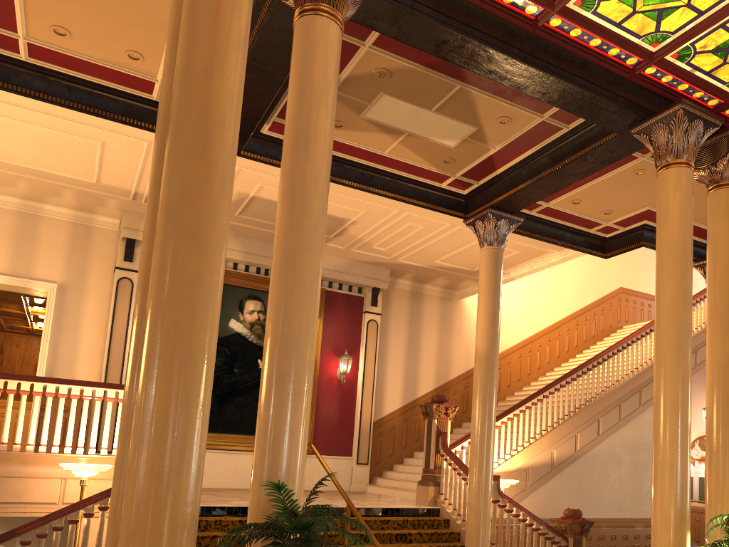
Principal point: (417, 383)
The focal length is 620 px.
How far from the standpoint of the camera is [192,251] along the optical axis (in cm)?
302

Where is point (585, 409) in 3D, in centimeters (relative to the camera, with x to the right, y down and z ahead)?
(321, 48, 1150)

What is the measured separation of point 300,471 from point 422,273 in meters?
10.1

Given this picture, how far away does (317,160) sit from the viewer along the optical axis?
4.30m

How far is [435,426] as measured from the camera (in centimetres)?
981

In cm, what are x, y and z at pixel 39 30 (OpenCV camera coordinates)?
(-370, -345, 605)

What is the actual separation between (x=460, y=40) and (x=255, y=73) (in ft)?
6.72

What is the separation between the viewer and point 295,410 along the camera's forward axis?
408 centimetres

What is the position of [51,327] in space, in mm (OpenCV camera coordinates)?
(-6270, -966, 10707)

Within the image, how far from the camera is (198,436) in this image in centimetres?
301

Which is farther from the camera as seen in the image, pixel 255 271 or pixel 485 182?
pixel 255 271

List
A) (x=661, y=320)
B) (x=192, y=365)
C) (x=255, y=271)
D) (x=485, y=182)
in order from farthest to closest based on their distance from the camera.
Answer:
(x=255, y=271) > (x=485, y=182) > (x=661, y=320) > (x=192, y=365)

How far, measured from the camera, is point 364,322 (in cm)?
1335

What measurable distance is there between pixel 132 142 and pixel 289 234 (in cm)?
566

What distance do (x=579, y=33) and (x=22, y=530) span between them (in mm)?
7036

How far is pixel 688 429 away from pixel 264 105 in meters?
5.52

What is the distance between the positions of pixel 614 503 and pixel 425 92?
831cm

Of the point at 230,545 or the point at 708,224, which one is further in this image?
the point at 708,224

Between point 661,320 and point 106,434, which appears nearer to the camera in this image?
point 661,320

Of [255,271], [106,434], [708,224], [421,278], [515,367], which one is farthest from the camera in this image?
[515,367]

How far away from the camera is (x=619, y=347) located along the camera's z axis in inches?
475

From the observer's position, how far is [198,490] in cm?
302

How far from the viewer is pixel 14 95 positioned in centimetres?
740
